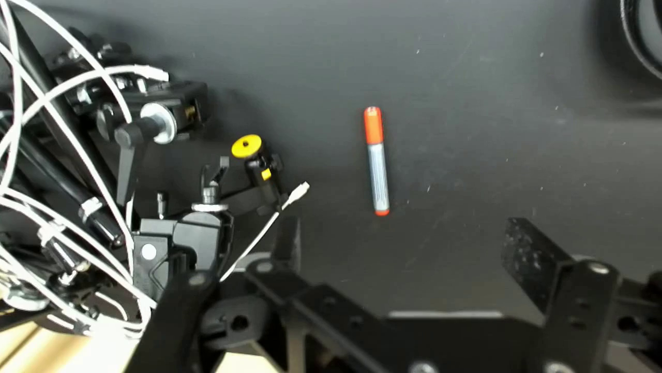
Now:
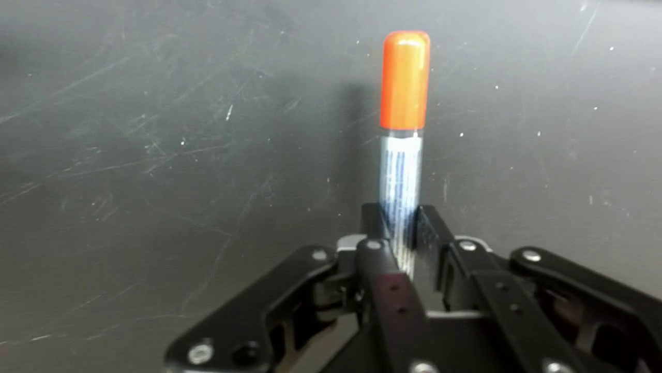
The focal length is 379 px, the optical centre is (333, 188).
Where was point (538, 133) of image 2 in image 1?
[584, 184]
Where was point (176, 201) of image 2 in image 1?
[404, 224]
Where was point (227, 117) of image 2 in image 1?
[428, 189]
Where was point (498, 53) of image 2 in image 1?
[560, 151]
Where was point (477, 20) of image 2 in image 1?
[548, 138]
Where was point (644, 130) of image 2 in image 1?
[648, 177]
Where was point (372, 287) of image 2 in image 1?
on the gripper
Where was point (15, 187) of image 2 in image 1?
[339, 223]
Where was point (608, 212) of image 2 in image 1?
[629, 218]
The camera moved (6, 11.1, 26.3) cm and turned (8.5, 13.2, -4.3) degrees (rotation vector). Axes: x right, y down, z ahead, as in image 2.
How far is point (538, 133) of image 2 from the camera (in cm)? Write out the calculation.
In image 1: (584, 184)
Lens distortion: small
Without the rotation = (584, 184) rotated by (-8.5, -13.2, 4.3) degrees = (473, 252)
Shift in y = 252 − 133 = 119 px
Pixels from centre = 252 − 188 = 64 px
Depth = (focal length × move down − pixels from centre × move ahead) ÷ shift = (379 × 11.1 − 64 × 26.3) ÷ 119 = (4206.9 − 1683.2) ÷ 119 = 2523.7 ÷ 119 = 21.2 cm
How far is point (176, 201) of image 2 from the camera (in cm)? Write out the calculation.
In image 1: (404, 224)
Lens distortion: small
Without the rotation = (404, 224) rotated by (-8.5, -13.2, 4.3) degrees = (311, 283)
Shift in x = 311 − 176 = 135 px
Pixels from centre = 311 − 333 = -22 px
Depth = (focal length × move right − pixels from centre × move ahead) ÷ shift = (379 × 6 − (-22) × 26.3) ÷ 135 = (2274 − (-578.6)) ÷ 135 = 2852.6 ÷ 135 = 21.1 cm
